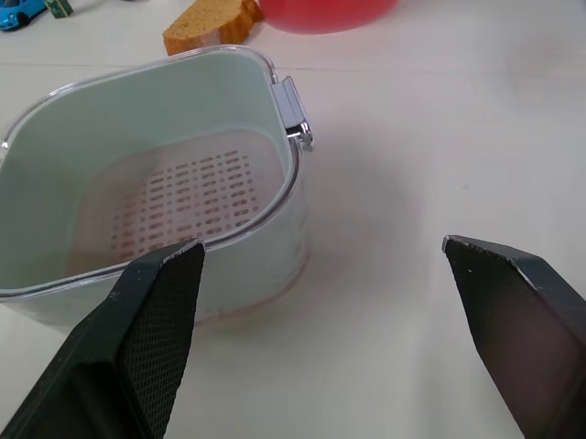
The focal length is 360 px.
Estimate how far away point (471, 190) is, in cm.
20.9
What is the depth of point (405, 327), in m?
0.162
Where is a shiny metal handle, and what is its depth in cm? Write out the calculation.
Position in the image: (291, 110)
Opposite edges: (282, 119), (304, 112)
Span in pixels = √((304 − 282)² + (119 − 112)²) = 23 px
Physical span ≈ 1.0 cm
Distance from the camera = focal length × physical span / span in pixels = 360 × 1.0 / 23 = 15.7 cm
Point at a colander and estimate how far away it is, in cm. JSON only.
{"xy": [133, 162], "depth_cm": 24.7}
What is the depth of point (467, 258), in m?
0.090
